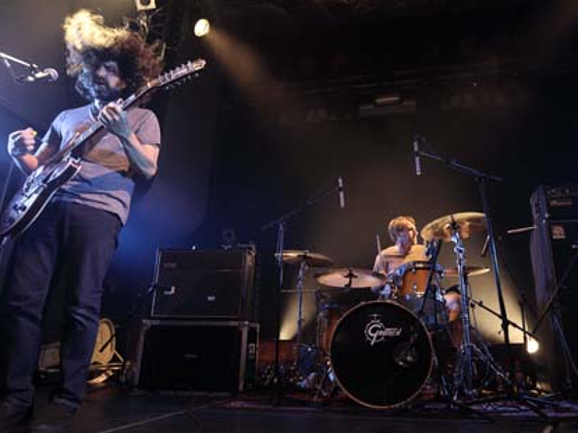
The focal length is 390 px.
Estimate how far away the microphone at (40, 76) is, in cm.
201.0
